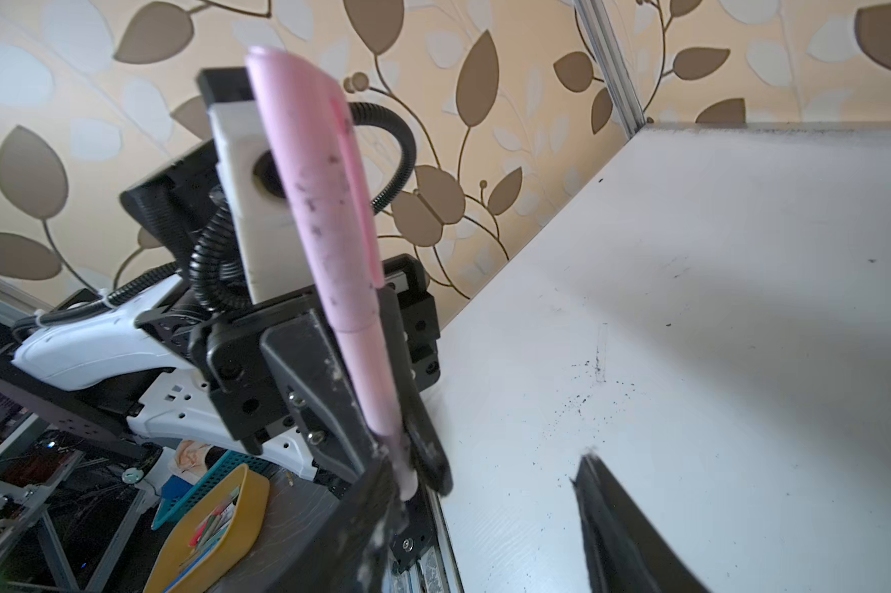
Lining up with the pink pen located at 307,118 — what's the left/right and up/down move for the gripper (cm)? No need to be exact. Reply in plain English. To center the pink pen located at 307,118 on the tool axis, the gripper moves 3 centimetres to the left and 8 centimetres up.
